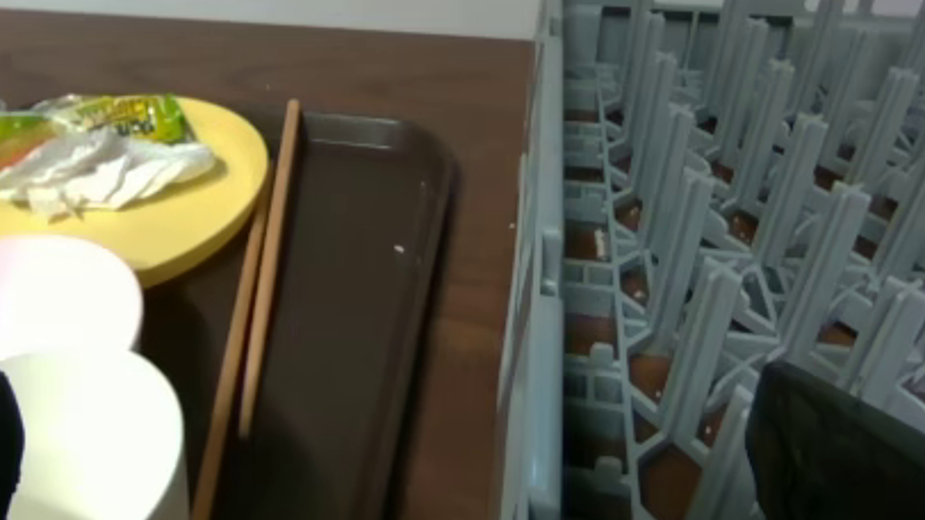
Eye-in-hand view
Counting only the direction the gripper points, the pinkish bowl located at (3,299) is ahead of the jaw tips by 188 mm.
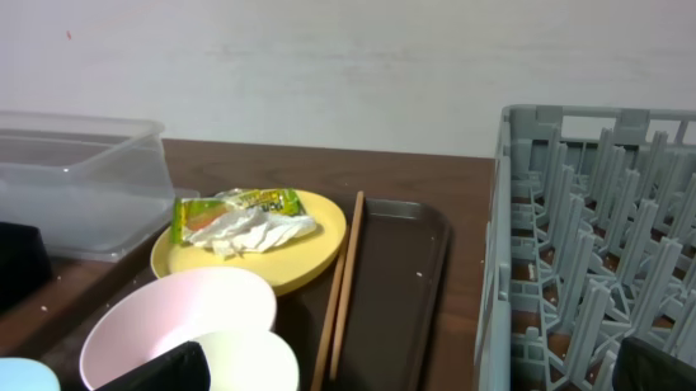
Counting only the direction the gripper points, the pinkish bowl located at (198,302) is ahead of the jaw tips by 188 mm.
